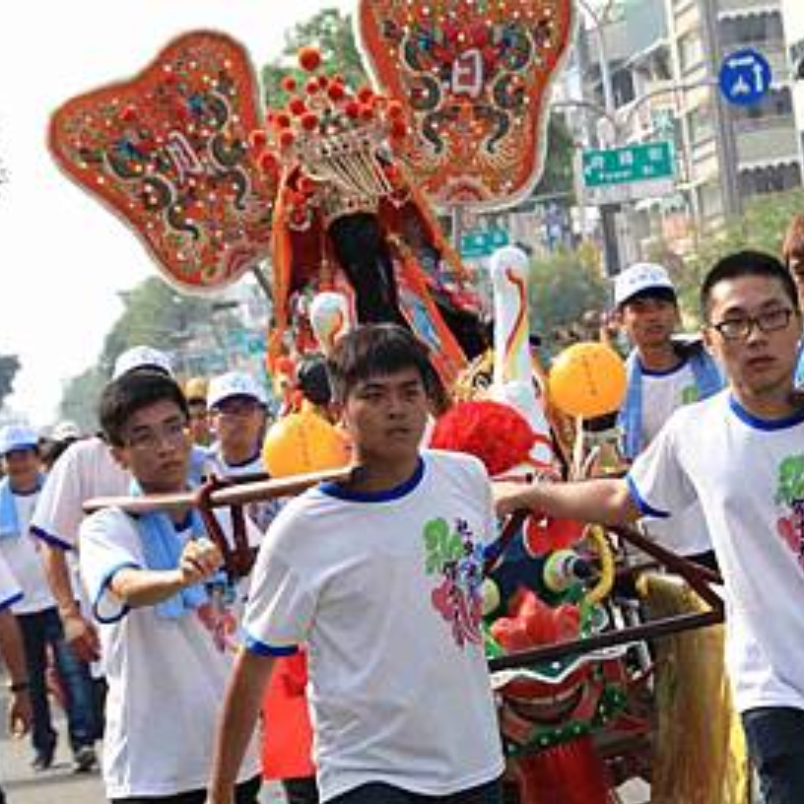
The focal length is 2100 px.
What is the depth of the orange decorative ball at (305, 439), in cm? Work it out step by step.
Opposite edges: (262, 452), (349, 452)
Physical size ≈ 28.5 cm
Size in pixels = 349 − 262 = 87 px
Distance from the camera = focal length × physical size ÷ size in pixels = 2100 × 28.5 ÷ 87 = 687.9 cm
